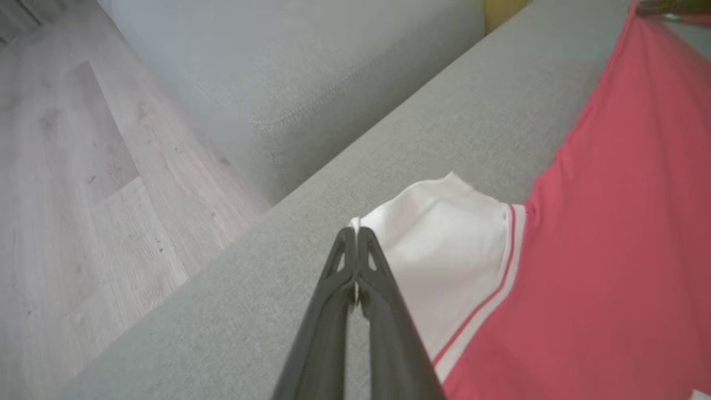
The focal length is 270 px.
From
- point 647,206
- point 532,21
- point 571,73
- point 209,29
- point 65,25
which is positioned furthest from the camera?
point 65,25

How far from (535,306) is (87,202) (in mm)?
1205

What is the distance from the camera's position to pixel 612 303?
0.163 meters

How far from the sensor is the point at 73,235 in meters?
0.788

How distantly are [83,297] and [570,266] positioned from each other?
1004 millimetres

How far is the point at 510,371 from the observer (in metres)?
0.157

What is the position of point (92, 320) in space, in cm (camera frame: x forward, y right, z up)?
(63.5, -64.7, -26.9)

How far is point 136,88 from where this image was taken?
1.169 m

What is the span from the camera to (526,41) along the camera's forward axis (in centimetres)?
33.0

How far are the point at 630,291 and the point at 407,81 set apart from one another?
1.370ft

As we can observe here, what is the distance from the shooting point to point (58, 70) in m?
1.464

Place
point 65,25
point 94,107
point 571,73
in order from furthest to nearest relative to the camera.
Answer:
point 65,25
point 94,107
point 571,73

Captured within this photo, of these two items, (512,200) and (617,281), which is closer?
(617,281)

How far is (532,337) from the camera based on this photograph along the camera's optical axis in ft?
0.535

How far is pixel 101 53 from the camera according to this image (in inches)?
57.36

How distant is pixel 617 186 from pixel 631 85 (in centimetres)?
10.9

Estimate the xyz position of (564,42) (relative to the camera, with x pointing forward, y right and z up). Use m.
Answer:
(0.313, 0.252, 0.204)

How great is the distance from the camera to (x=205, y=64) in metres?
0.472

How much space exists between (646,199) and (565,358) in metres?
0.133

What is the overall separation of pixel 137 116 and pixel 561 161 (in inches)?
54.08

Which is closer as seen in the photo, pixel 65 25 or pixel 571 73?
pixel 571 73

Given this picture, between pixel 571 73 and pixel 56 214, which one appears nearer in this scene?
pixel 571 73

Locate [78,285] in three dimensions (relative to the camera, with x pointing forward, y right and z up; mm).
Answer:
(693, -744, -200)
